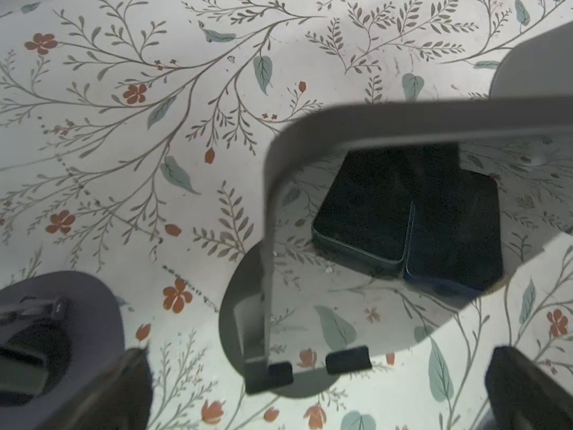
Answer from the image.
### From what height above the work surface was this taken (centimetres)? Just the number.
21.8

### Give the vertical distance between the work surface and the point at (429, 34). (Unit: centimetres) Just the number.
0.0

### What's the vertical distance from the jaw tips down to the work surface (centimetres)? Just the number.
11.2

